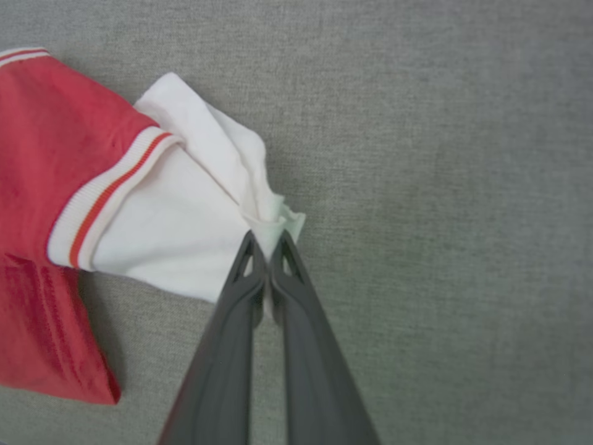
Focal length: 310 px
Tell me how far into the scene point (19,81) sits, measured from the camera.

~12.0 centimetres.

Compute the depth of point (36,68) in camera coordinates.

~12.5 centimetres.

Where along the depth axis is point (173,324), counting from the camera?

~13.9 centimetres.

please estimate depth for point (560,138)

~12.6 centimetres.

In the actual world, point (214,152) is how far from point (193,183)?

~1.5 centimetres.

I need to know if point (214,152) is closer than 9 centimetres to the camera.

No.

